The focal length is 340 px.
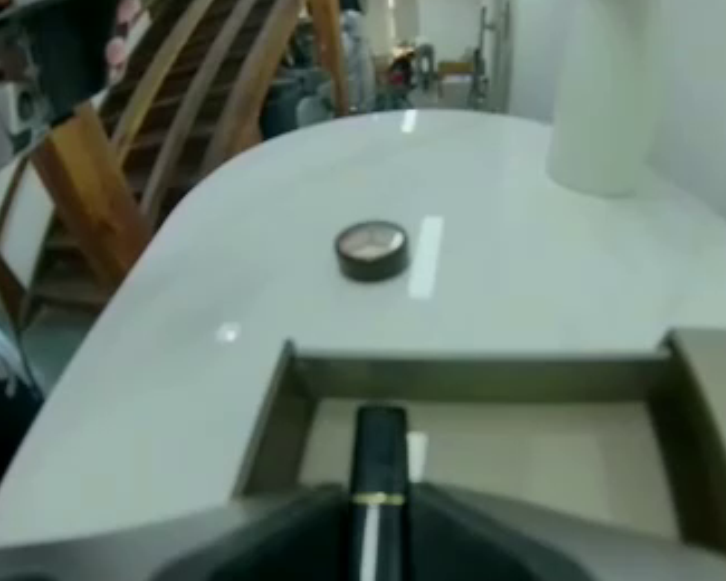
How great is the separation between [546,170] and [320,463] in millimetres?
359

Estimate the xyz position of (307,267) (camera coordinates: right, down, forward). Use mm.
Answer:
(-41, -17, 244)

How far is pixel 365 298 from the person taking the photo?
0.690 ft

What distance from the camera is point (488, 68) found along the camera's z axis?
332.9cm

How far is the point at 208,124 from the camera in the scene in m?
1.570

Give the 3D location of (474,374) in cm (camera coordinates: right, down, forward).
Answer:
(4.4, 3.3, 12.4)

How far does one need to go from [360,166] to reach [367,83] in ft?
10.898

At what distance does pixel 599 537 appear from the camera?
0.054 m

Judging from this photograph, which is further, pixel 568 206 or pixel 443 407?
pixel 568 206

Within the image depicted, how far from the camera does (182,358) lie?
0.627 feet

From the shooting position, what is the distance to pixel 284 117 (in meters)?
1.889

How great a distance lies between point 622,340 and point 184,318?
27.9 cm

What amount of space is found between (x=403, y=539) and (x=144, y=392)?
0.167 meters

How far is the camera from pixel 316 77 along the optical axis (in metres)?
1.996

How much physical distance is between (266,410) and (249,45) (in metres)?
2.286

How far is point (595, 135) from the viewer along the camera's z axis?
0.257m

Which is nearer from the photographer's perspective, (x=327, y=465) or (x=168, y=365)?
(x=327, y=465)

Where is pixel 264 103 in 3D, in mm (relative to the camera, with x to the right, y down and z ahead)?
(-583, -1113, 1849)

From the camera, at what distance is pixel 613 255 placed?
8.49 inches

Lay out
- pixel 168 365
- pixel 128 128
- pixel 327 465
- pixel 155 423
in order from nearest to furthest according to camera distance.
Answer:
pixel 327 465 → pixel 155 423 → pixel 168 365 → pixel 128 128

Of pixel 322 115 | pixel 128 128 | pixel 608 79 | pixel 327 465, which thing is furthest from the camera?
pixel 322 115

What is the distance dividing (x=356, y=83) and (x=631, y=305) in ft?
11.051
